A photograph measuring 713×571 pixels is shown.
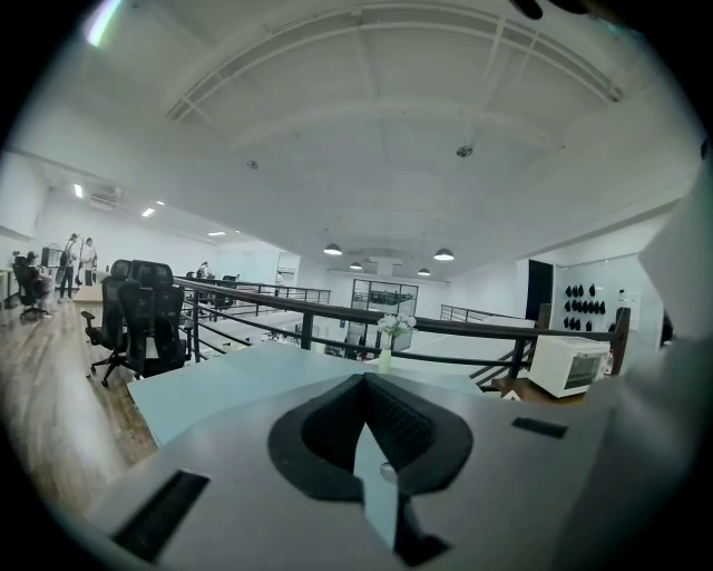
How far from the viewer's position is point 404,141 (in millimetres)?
2128

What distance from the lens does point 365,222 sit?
4.916 meters

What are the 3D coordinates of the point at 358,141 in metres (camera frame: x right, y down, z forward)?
(-0.003, -2.386, 2.263)

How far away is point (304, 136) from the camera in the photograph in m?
2.187

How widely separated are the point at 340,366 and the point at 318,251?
6.545 meters

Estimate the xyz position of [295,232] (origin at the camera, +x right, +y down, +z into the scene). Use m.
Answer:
(-2.163, -1.853, 5.474)

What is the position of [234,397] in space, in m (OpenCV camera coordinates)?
(-0.404, 0.365, 0.415)

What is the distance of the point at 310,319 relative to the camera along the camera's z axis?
1.089m

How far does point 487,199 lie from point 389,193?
2133 mm

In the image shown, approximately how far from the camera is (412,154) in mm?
2354

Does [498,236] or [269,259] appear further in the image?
[269,259]

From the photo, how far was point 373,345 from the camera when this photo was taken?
8.651m

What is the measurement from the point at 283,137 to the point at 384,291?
292.81 inches

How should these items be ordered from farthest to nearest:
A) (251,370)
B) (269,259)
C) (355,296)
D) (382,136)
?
(355,296) > (269,259) > (382,136) > (251,370)

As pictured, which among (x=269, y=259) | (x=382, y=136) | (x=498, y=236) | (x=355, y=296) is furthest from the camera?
(x=355, y=296)

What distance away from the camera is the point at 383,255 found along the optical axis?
7023 millimetres

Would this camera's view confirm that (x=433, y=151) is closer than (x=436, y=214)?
Yes

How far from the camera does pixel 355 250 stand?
23.364 ft

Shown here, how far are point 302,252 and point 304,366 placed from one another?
559.0cm

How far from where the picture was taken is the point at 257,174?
9.598 feet

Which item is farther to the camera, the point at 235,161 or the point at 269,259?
the point at 269,259

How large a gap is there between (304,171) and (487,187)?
12.040 feet

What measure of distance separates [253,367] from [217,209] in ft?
11.666
